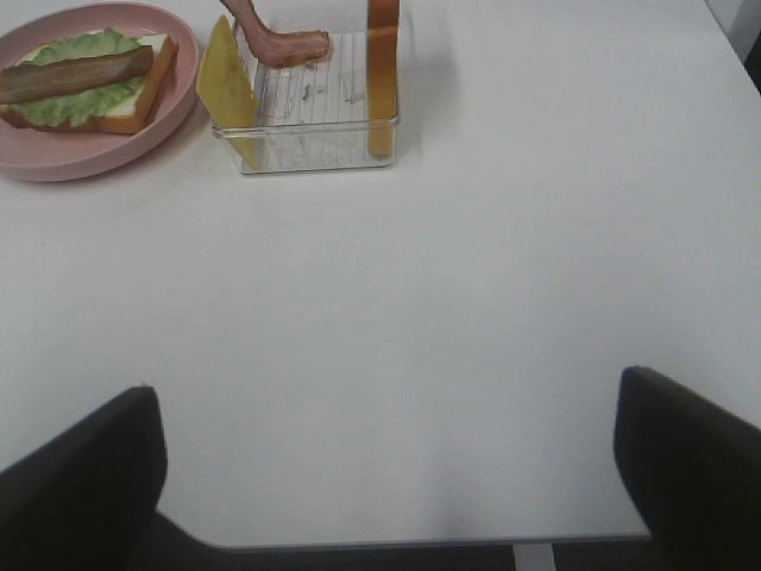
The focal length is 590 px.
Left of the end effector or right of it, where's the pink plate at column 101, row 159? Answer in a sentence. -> To line up with the pink plate at column 101, row 159, the gripper must shift left.
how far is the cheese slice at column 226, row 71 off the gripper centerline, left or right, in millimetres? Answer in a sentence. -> The off-center distance of the cheese slice at column 226, row 71 from the gripper centerline is 104 millimetres left.
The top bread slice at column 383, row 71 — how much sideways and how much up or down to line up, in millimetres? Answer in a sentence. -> Relative to where the gripper currently aims, the top bread slice at column 383, row 71 lies 8 millimetres right and 51 millimetres up.
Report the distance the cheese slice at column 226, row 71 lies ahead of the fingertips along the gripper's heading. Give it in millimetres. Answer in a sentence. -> Depth-wise, along the approach, the cheese slice at column 226, row 71 lies in front of the fingers by 355 millimetres.
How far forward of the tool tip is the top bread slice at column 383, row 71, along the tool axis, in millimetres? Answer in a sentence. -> Looking down the gripper's axis, the fingertips are behind the top bread slice at column 383, row 71 by 302 millimetres.
